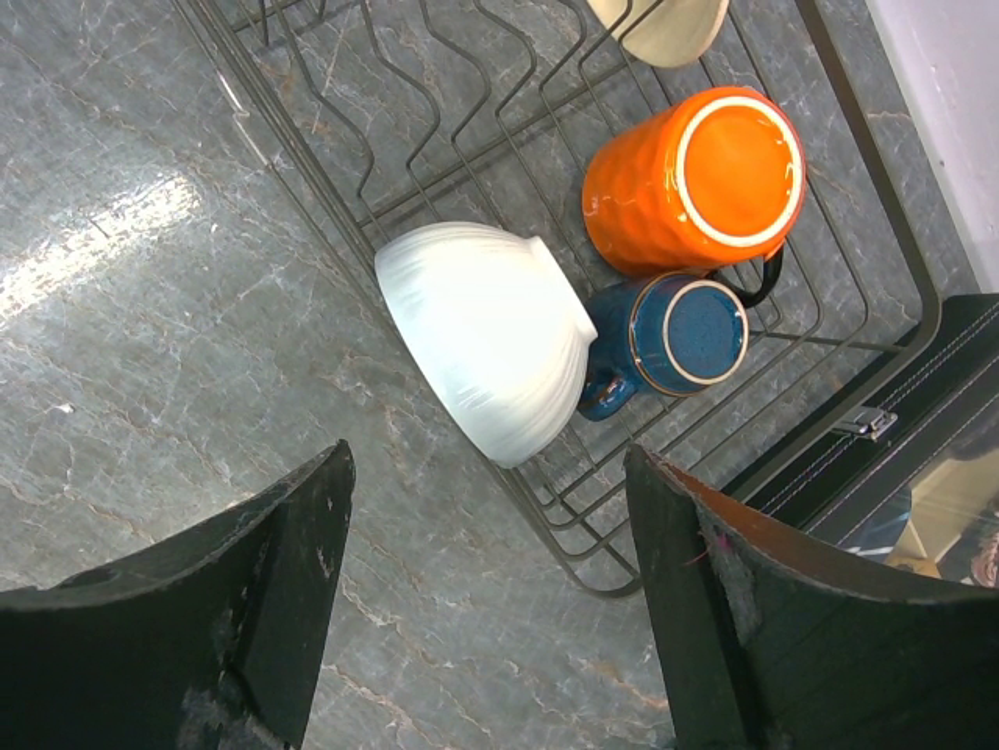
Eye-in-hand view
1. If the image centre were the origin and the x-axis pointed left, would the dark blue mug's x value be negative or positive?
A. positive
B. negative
B
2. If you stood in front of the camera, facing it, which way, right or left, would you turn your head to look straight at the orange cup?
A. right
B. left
B
